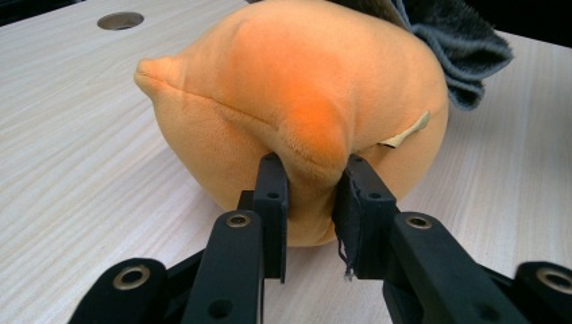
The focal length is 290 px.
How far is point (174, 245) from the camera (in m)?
0.155
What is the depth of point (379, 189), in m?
0.079
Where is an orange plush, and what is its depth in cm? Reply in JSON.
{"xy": [306, 83], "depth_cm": 8.8}
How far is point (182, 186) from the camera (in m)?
0.180
